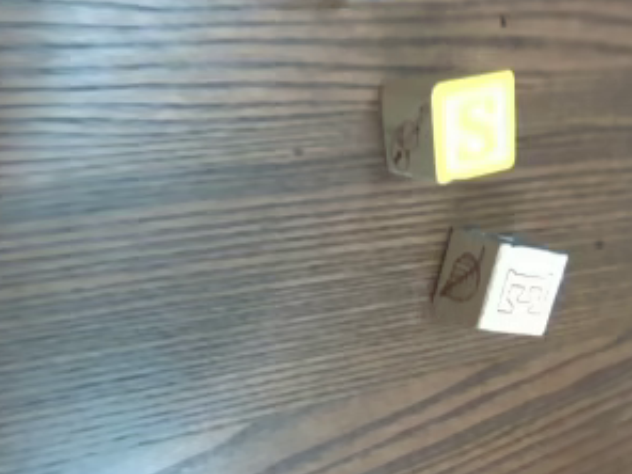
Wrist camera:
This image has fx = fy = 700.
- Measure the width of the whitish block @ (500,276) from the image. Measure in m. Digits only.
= 0.040
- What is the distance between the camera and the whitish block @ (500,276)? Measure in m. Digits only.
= 0.233
